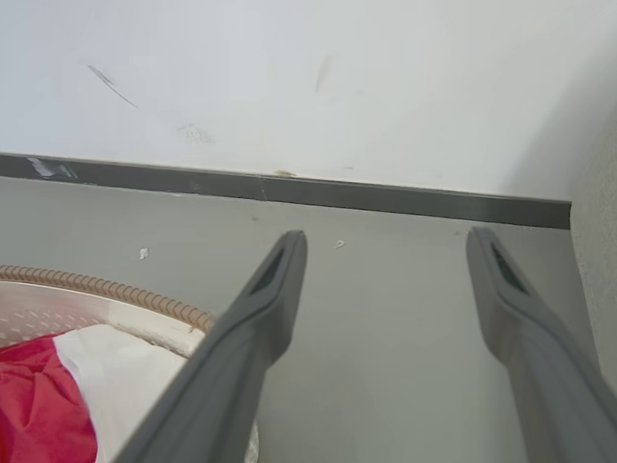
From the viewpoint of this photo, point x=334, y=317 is 43.7cm away.
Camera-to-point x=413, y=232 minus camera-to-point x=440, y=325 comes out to 8.2cm.
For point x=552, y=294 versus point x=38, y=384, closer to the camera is point x=38, y=384.
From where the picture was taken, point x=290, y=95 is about 42.2cm away.
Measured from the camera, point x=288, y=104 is 43.4cm away.
